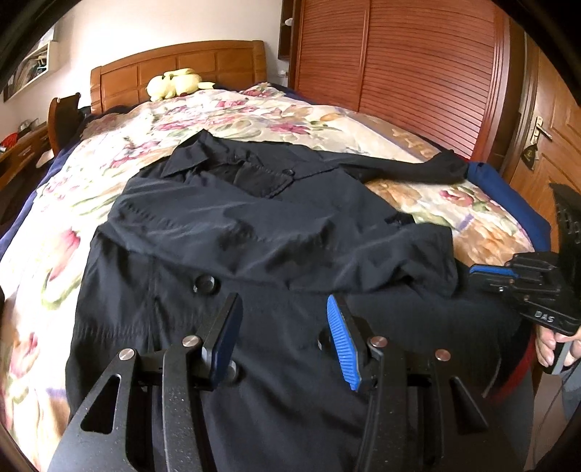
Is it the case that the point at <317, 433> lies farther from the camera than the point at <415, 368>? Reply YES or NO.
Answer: YES
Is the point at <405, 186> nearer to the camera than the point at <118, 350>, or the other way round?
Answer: point at <118, 350>
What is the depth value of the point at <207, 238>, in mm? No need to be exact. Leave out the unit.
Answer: 247
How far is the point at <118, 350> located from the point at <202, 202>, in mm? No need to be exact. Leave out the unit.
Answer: 237
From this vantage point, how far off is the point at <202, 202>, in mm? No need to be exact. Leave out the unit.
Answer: 318
